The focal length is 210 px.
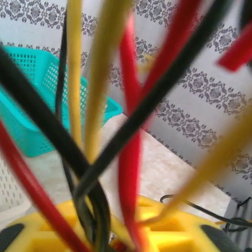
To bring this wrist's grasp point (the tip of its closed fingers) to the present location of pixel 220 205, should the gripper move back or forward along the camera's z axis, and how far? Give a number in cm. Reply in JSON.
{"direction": "forward", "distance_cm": 44.4}

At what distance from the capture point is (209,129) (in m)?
0.66

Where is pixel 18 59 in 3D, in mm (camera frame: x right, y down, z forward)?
(-309, -191, 569)

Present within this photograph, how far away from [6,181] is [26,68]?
425 millimetres

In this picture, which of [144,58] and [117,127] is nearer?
[117,127]

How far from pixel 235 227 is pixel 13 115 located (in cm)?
53.2

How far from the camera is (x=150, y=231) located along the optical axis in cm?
6.3

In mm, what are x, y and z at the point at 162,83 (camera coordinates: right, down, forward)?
(8, -9, 46)

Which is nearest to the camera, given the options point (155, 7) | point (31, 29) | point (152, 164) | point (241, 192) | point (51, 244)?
point (51, 244)

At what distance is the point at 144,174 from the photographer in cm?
50.8

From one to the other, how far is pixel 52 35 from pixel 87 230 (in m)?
0.73

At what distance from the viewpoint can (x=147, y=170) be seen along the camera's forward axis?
531mm

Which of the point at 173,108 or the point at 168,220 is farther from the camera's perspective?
the point at 173,108

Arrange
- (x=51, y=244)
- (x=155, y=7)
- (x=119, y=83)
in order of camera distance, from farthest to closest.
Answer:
(x=119, y=83) > (x=155, y=7) > (x=51, y=244)

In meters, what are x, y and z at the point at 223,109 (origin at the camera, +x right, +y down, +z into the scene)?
(0.285, -0.048, 0.627)

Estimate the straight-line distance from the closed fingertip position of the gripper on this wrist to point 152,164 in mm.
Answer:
479

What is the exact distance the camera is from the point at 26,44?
616mm

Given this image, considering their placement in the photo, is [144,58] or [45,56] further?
[144,58]

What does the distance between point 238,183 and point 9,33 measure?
2.617 ft

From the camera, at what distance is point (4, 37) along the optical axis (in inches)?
21.75

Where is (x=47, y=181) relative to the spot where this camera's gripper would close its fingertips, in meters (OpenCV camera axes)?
(-0.139, 0.068, 0.280)

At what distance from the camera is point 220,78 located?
0.62 meters

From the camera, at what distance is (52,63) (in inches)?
24.33

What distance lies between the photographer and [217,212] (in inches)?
20.04

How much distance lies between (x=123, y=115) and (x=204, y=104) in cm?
26.2

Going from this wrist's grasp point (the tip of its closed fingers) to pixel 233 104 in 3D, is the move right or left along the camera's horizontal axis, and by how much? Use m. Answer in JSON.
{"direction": "right", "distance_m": 0.312}

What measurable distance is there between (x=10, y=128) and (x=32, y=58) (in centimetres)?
30.5
